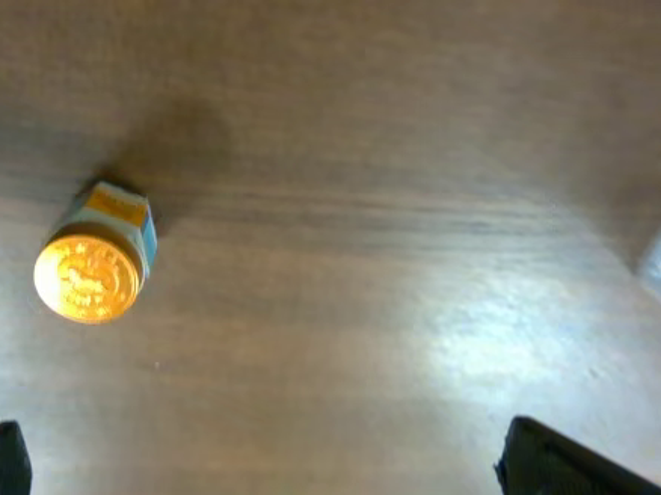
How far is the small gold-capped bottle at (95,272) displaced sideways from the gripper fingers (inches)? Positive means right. -2.5
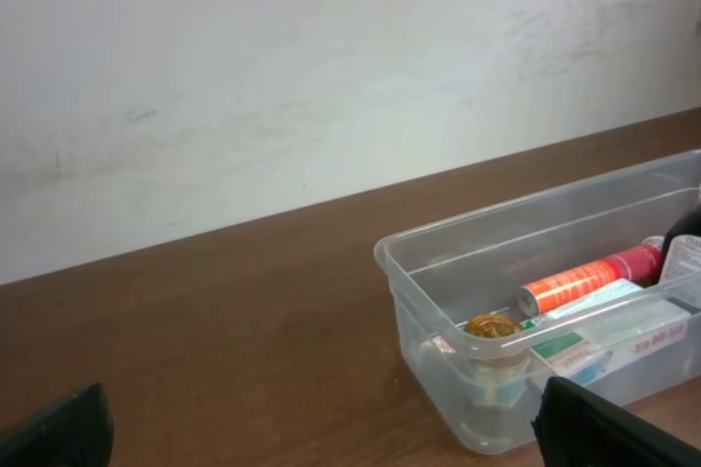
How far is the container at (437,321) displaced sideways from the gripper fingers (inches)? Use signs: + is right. 2.3
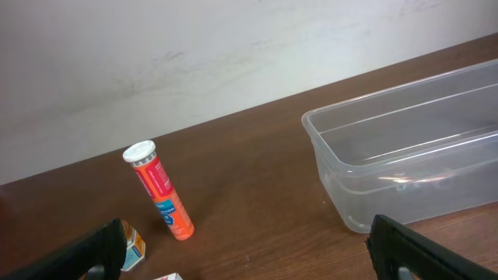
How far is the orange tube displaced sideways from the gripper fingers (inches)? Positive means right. -3.9
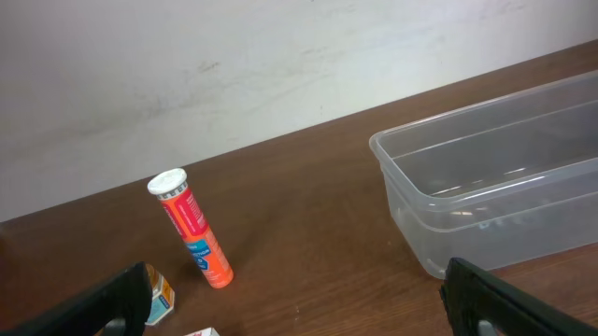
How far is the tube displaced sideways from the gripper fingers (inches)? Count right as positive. -3.9
